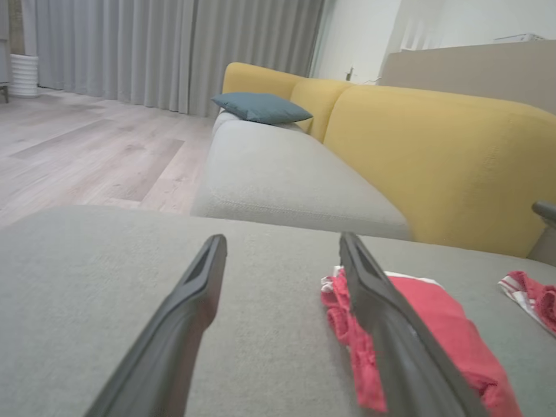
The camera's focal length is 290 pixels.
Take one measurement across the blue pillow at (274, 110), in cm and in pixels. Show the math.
Actual span ≈ 66.4 cm
Edges: (212, 98), (312, 118)
Span in the image = √((312 - 212)² + (118 - 98)²) = 102 px
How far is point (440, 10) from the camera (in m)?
1.669
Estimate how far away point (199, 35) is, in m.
3.241
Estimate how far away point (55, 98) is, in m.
2.811
